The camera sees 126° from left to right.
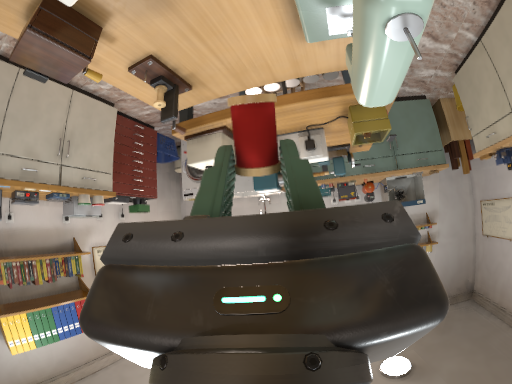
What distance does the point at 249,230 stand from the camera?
2.89 inches

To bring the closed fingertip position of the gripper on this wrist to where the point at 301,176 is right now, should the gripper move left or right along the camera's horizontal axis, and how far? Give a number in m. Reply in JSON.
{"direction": "right", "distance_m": 0.022}

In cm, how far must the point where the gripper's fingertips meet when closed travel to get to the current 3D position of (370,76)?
19.4

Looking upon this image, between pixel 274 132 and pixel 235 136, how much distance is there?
0.03 metres

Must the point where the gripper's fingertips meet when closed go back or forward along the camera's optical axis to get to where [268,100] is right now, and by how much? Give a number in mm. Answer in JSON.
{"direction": "back", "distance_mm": 29}

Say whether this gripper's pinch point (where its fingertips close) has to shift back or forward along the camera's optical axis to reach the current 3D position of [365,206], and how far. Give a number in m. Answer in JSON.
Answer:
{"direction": "back", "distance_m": 0.086}

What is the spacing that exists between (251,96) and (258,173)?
47 millimetres

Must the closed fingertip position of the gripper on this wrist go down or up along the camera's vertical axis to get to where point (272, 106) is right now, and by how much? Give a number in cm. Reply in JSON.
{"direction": "up", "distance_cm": 2.7}

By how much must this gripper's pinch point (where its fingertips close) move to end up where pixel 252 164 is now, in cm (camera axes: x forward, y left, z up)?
(-1.8, 0.3, -0.9)

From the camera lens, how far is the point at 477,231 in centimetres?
206.9

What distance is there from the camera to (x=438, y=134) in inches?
75.52

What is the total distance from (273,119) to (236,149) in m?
0.03

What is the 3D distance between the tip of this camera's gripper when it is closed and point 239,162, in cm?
1.9

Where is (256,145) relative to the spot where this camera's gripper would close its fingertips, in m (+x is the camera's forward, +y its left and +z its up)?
(-0.023, 0.001, 0.002)

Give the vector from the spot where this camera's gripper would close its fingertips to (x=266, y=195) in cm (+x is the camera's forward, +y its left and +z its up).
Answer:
(296.3, -14.0, -7.3)

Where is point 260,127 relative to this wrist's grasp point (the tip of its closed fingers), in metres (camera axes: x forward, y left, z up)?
(-0.025, -0.002, 0.012)

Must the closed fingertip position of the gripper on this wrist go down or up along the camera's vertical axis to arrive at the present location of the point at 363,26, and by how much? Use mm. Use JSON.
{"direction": "up", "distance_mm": 133}

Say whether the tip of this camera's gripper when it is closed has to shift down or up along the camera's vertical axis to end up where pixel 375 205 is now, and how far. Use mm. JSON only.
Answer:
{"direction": "down", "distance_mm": 31}

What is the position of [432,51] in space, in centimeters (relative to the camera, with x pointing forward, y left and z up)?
(128.6, -145.8, 116.0)

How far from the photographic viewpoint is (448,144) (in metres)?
2.13
